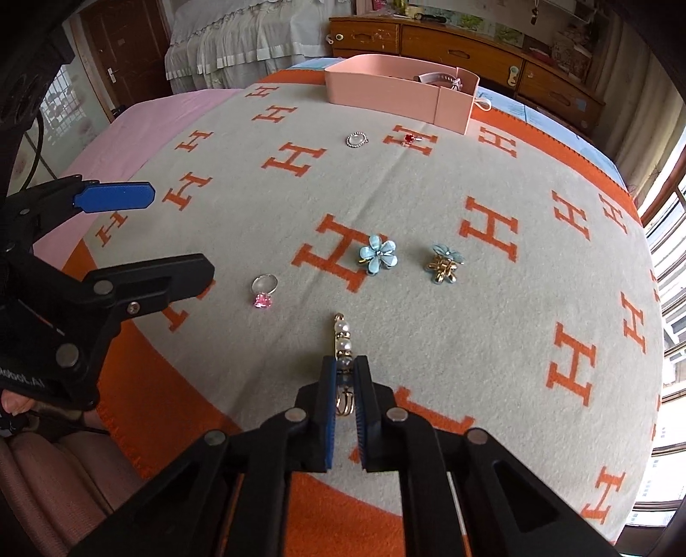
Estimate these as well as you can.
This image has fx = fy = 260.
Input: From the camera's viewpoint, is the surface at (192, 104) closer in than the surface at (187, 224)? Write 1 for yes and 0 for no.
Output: 0
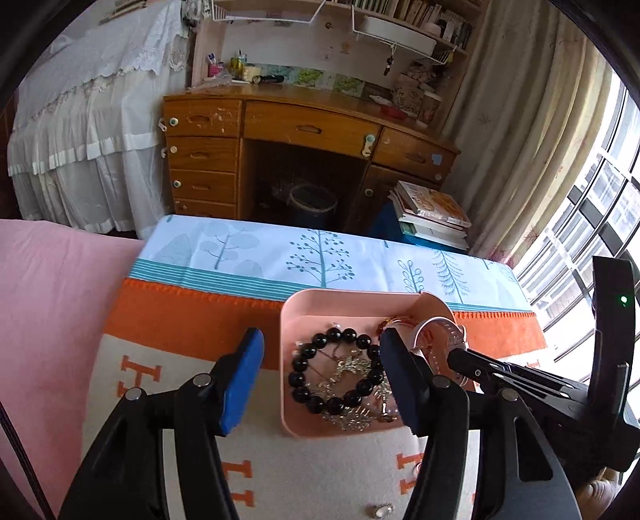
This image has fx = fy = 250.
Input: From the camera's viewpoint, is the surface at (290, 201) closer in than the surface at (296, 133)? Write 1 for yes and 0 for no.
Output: 0
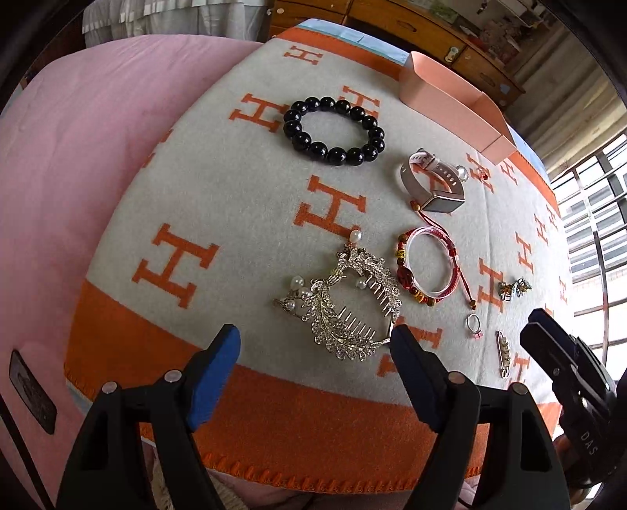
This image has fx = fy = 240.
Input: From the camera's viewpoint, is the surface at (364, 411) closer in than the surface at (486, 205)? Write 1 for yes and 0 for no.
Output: 1
